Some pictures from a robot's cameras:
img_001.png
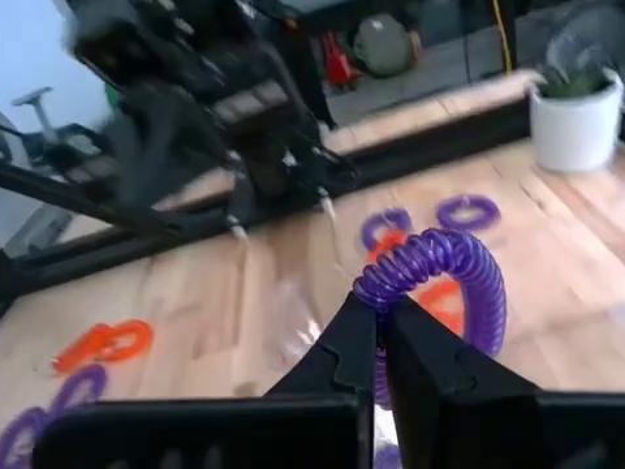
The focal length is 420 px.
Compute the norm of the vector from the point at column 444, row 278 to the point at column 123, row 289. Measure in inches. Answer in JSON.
{"estimate_in": 14.0}
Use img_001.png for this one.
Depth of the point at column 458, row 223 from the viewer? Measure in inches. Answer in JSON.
{"estimate_in": 15.4}
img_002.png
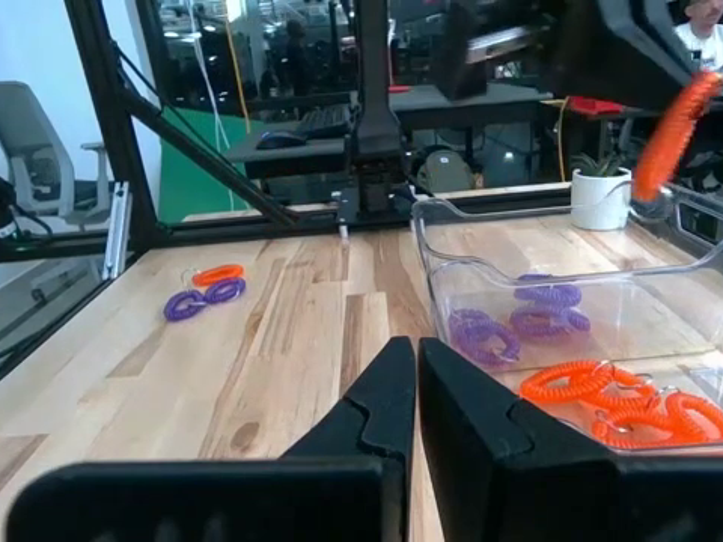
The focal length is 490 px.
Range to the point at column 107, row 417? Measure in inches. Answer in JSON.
{"estimate_in": 15.1}
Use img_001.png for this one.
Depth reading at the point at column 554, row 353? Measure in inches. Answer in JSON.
{"estimate_in": 10.4}
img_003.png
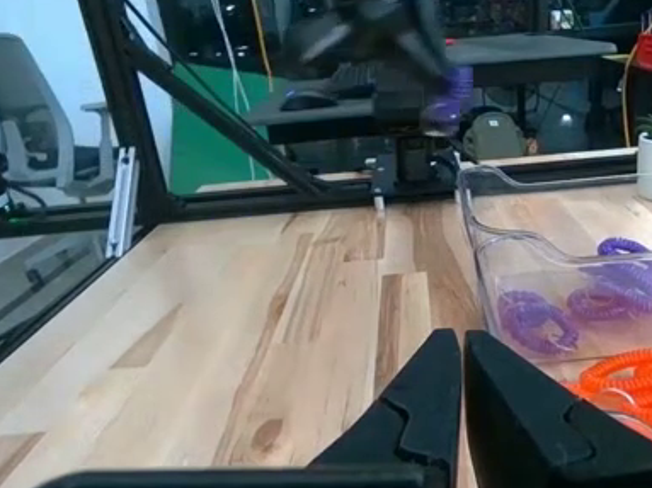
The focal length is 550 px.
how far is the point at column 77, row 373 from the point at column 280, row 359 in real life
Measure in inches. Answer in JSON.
{"estimate_in": 6.3}
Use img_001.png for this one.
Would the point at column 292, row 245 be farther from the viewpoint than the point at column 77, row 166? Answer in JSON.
{"estimate": true}
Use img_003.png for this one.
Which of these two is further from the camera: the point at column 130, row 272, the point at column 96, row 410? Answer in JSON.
{"estimate": "point at column 130, row 272"}
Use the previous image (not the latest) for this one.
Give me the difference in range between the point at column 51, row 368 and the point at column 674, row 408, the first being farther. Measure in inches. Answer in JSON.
{"estimate_in": 5.8}
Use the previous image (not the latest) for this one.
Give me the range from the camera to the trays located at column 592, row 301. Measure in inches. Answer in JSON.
{"estimate_in": 14.2}
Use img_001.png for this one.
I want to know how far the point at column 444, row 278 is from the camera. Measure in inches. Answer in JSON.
{"estimate_in": 13.6}
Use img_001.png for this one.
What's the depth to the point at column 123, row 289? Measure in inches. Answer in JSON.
{"estimate_in": 19.3}
